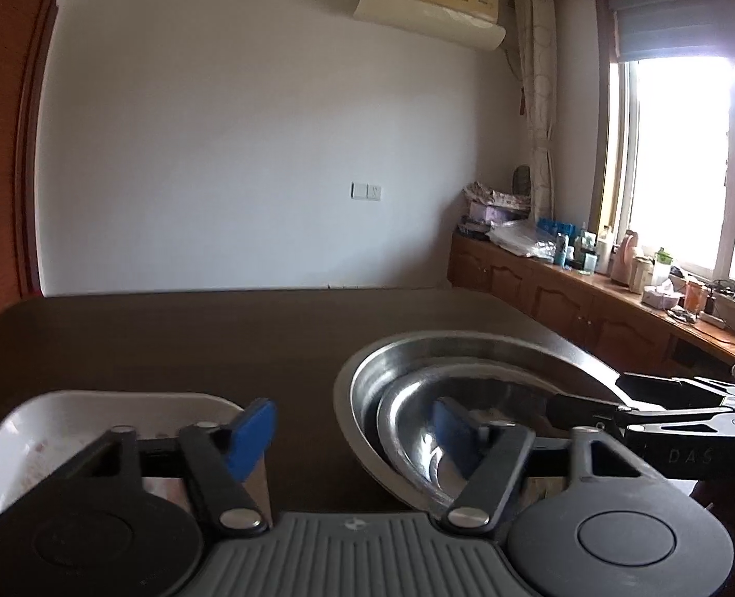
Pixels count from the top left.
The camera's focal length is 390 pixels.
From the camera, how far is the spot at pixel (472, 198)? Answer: 2.07 meters
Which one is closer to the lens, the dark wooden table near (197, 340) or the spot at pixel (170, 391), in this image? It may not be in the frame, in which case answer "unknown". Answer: the spot at pixel (170, 391)
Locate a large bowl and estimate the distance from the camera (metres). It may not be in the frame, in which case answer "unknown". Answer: (457, 340), 0.21 meters
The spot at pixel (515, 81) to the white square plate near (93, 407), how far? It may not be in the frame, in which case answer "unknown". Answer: 2.56 meters
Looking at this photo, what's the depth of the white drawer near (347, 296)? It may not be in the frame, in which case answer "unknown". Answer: unknown
